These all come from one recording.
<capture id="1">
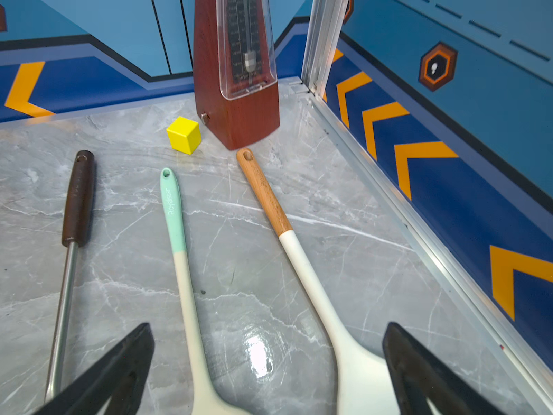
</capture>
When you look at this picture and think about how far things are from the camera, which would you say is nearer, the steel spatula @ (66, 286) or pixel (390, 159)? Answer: The steel spatula @ (66, 286)
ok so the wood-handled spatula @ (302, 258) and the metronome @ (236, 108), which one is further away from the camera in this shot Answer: The metronome
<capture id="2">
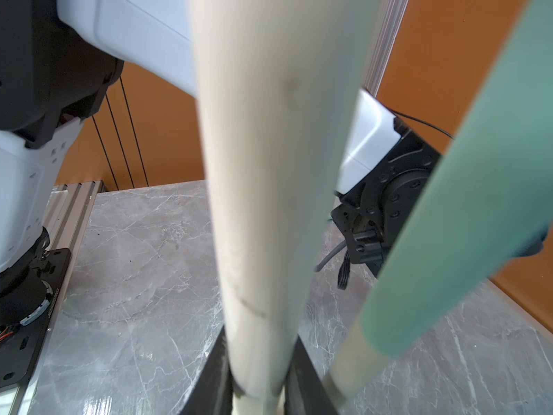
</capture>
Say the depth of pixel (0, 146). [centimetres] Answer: 15.6 cm
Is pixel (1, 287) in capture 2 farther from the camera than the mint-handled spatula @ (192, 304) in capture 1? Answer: Yes
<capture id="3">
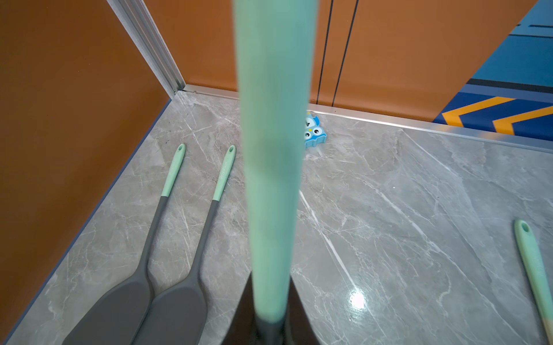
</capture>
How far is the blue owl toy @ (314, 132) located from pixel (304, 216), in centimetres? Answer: 15.0 cm
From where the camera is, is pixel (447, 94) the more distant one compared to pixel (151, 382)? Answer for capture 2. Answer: Yes
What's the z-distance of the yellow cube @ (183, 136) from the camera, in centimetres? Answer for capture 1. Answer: 28.2 cm
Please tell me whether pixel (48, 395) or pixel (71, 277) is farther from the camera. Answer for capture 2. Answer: Pixel (71, 277)
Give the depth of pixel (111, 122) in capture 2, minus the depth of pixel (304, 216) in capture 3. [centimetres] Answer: 17.2 cm
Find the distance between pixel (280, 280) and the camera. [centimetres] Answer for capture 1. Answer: 22.7 cm
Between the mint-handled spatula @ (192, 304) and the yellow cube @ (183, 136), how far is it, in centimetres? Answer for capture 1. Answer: 18.5 cm
